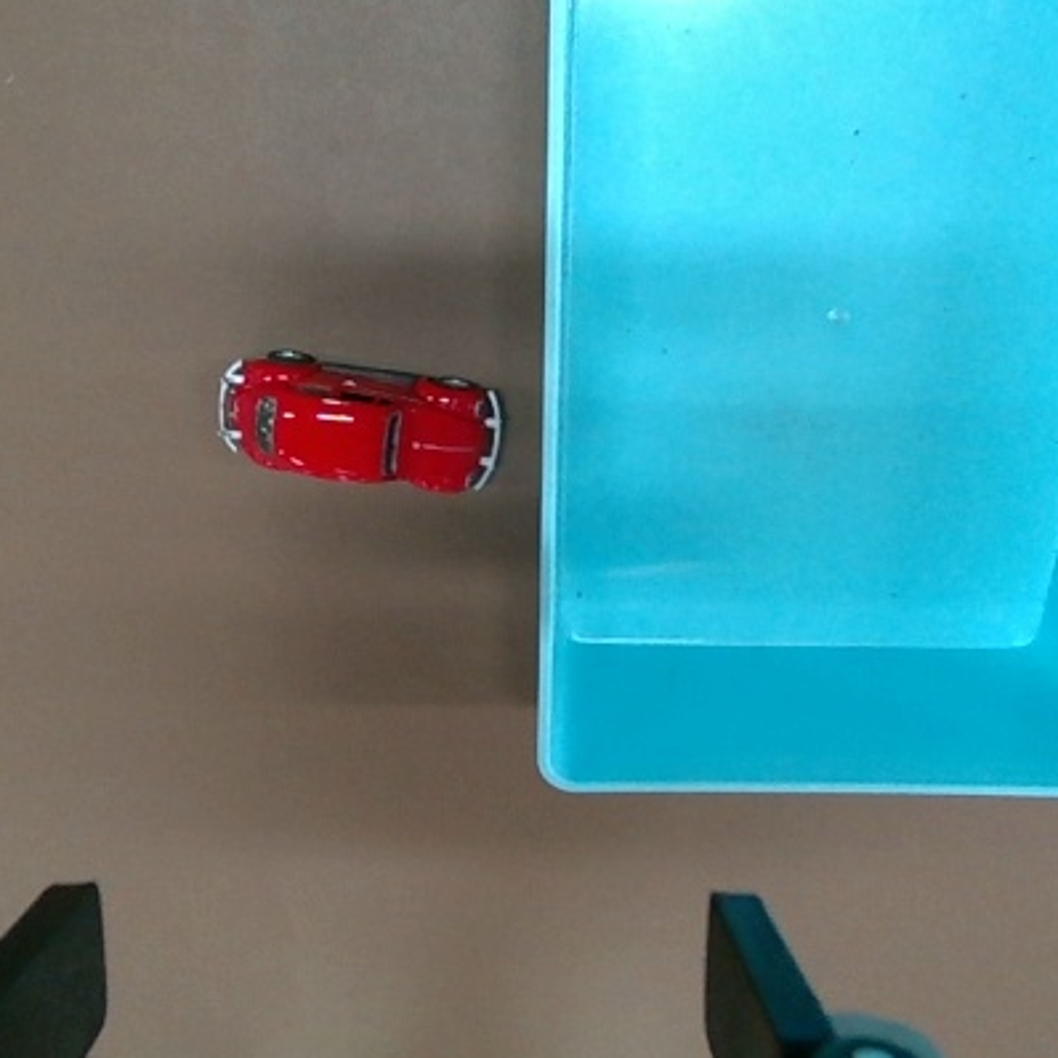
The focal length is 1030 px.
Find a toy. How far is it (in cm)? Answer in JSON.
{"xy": [344, 421], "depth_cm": 39.8}
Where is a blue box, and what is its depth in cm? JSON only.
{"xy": [939, 195], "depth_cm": 39.6}
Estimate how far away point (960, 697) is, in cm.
43.6
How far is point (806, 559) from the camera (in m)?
0.455
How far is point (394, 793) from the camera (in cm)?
51.1
